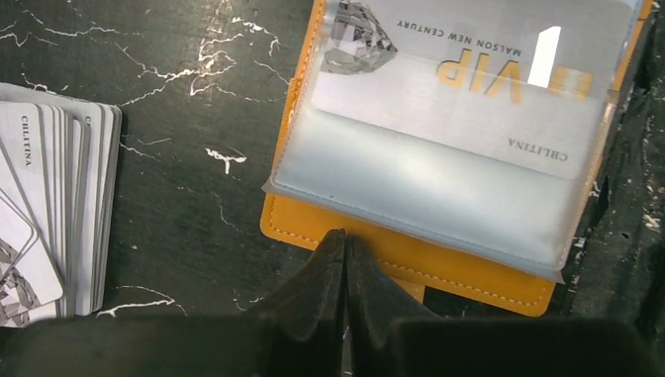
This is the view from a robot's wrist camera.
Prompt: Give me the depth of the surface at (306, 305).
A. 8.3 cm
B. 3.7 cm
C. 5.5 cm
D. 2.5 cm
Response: A

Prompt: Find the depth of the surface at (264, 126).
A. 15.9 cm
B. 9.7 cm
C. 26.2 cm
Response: A

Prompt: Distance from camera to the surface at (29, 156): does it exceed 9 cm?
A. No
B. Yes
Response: B

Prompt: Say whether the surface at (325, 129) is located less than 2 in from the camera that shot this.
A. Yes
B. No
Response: B

